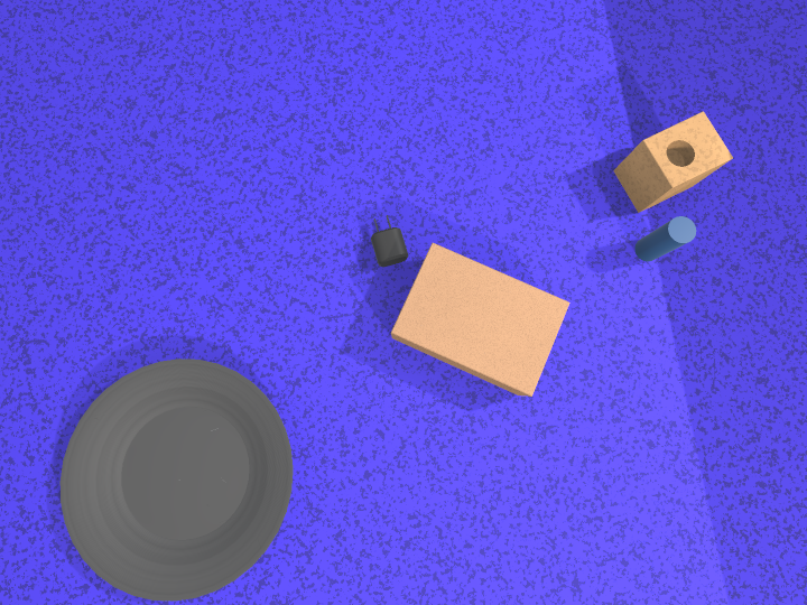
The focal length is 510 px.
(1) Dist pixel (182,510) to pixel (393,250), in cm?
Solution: About 31.0 cm.
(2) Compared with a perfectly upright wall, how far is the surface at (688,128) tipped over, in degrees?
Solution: About 90°.
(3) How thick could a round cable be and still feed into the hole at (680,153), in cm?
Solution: About 2.5 cm.
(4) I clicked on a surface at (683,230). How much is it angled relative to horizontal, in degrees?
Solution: About 0°.
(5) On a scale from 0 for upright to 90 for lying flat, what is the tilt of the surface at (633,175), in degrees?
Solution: About 0°.
